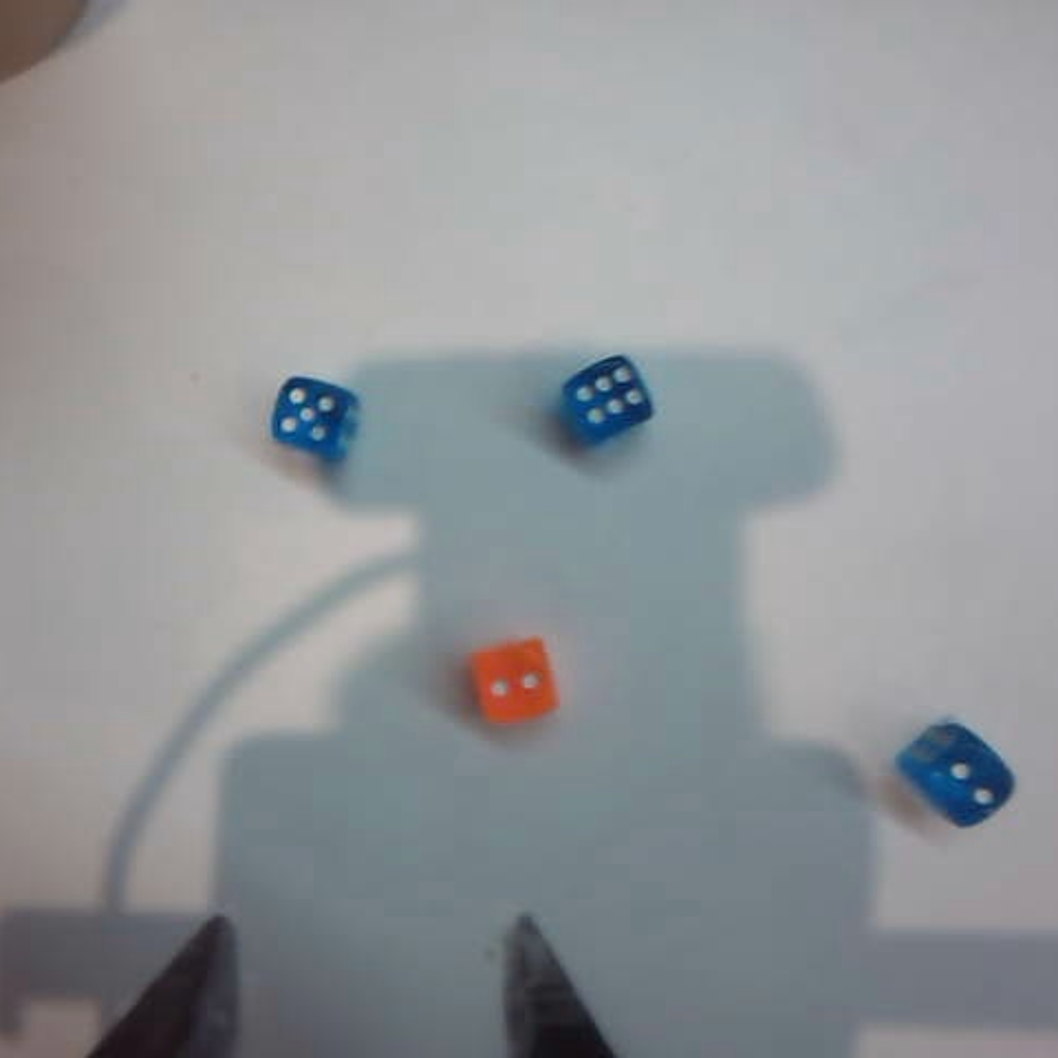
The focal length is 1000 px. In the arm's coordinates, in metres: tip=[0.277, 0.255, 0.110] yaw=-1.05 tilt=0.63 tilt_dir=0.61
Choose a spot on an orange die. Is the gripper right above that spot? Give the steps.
Orange die: pixel (514, 682)
Spot straight below the gripper: (448, 781)
Gap right in the picture: about 0.011 m
Gap up in the picture: about 0.018 m
Picture right, in the arm's axes = (cos(yaw), sin(yaw)) = (cos(-1.05), sin(-1.05)) = (0.498, -0.867)
Picture up, in the arm's axes = (-sin(yaw), cos(yaw)) = (0.867, 0.498)
Move = gap right * picture right + gap up * picture up = 0.011 * (0.498, -0.867) + 0.018 * (0.867, 0.498) = (0.021, -0.001) m
Goal = tip + move = (0.277, 0.255) + (0.021, -0.001) = (0.298, 0.254) m
Distance to move = sqrt(0.021^2 + (-0.001)^2) = 0.021 m
Lined up (within 0.02 m)? 0.021 >= 0.02, so no
